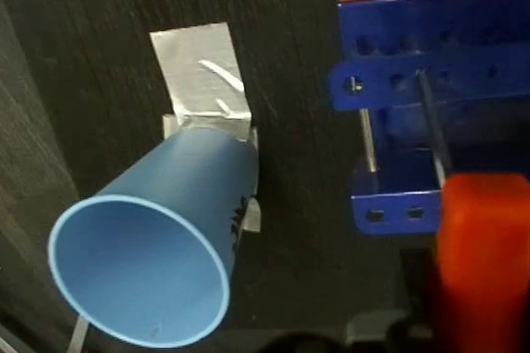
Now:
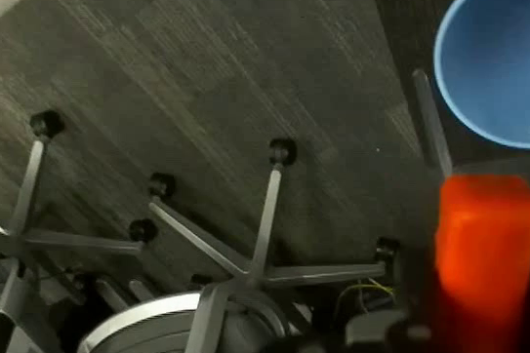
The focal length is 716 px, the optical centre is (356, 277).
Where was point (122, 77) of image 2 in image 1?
out of view
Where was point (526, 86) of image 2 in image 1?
[160, 287]
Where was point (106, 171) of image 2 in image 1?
out of view
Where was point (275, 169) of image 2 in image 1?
hidden
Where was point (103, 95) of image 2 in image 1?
out of view
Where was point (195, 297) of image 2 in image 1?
out of view
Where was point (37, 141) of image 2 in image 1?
out of view
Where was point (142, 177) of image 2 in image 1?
out of view
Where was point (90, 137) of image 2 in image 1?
out of view
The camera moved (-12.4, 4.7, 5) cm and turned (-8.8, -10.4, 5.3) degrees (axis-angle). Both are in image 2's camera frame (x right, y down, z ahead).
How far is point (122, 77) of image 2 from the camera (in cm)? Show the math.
Same point in image 1: out of view, so can't triangulate
Depth ≈ 177.7 cm
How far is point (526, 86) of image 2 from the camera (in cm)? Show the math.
Same point in image 1: (160, 287)
Lens distortion: small
Corrected for the turn = (160, 287) rotated by (8.8, 10.4, -5.3) degrees = (290, 189)
Shift in x = 290 - 526 = -236 px
Pixels from centre = 290 - 356 = -66 px
Depth = (focal length × move right - pixels from centre × move ahead) / shift = (716 × (-12.4) - (-66) × 5) / (-236) = (-8878.4 - (-330)) / (-236) = -8548.4 / (-236) = 36.2 cm
